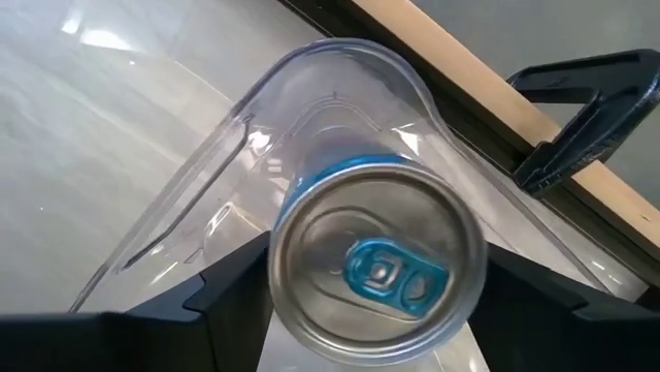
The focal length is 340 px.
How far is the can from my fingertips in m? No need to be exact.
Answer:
0.03
